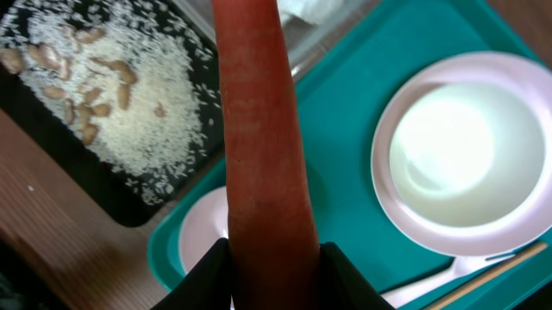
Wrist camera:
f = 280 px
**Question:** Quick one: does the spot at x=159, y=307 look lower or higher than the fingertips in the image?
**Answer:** lower

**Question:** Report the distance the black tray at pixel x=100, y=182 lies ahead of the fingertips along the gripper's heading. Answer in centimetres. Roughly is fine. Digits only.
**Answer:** 19

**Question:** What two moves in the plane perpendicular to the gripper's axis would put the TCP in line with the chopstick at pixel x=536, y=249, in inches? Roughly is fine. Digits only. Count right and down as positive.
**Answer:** +10, +5

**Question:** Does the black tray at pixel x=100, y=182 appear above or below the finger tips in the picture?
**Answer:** above

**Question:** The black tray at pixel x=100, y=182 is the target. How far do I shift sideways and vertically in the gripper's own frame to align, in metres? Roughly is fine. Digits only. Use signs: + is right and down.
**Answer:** -0.19, +0.09

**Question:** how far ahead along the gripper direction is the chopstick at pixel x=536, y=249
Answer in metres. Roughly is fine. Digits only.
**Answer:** 0.13

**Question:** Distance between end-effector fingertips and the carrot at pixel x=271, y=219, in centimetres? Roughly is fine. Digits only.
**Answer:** 2

